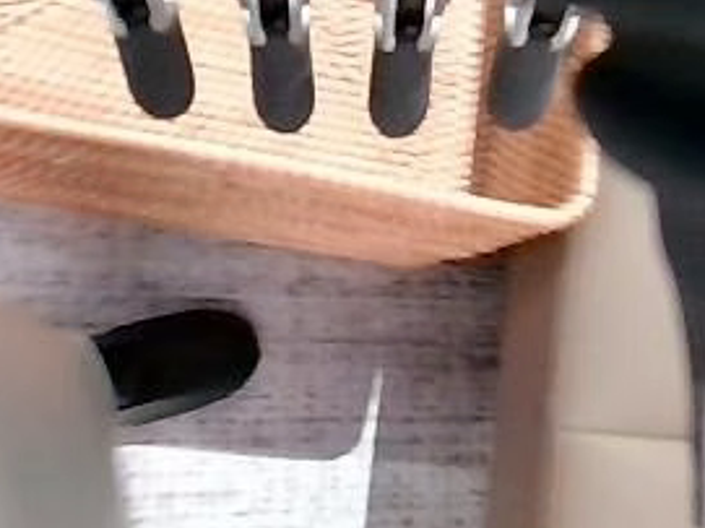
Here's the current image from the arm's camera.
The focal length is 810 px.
> Pick the farther one: the spot at pixel (589, 469) or the spot at pixel (628, 76).
spot at pixel (589, 469)
> If I'm looking through this camera, how far away is the spot at pixel (394, 464) (cm)? Leave out the unit.
60.5
> The spot at pixel (240, 240): less than 100 centimetres from camera? Return a boolean.
True
> Tell which is farther away: the spot at pixel (14, 456) or the spot at pixel (32, 279).
spot at pixel (32, 279)
> does the spot at pixel (58, 157) exceed 20 centimetres in distance from the camera
Return a boolean.
True
> Measure how far the spot at pixel (628, 76) and the spot at pixel (14, 456) are from each other. Give it in cm. Leave out the unit.
13.8
